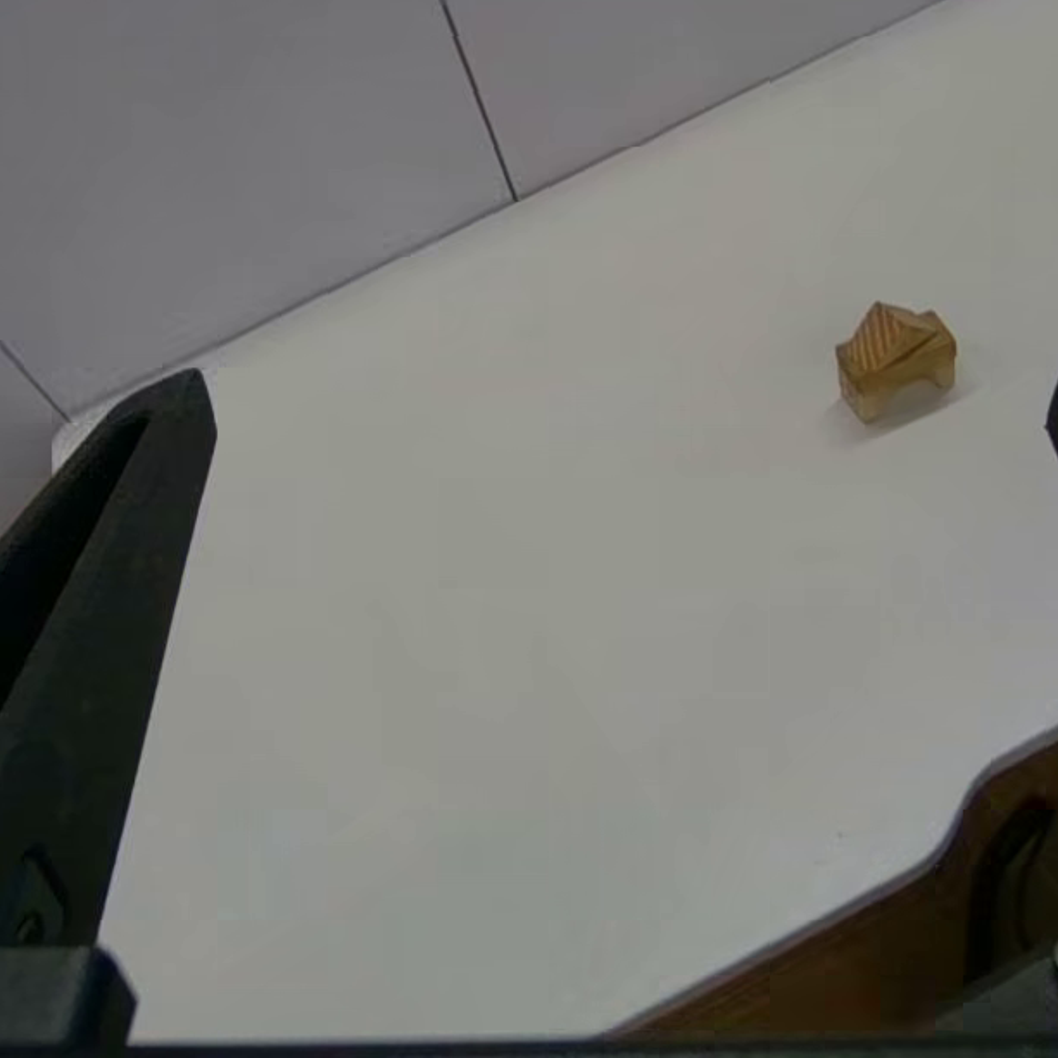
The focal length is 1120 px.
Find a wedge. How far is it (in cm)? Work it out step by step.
Location: (889, 333)
Edge pixels: (839, 380), (950, 329)
Size in pixels = sqrt((950 - 839)^2 + (380 - 329)^2) = 122 px
Real size: about 6.7 cm
Depth = focal length * real size / size in pixels = 1120 * 6.7 / 122 = 61.5 cm
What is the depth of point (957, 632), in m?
0.561
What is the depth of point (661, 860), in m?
0.526
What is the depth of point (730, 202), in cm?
83.1
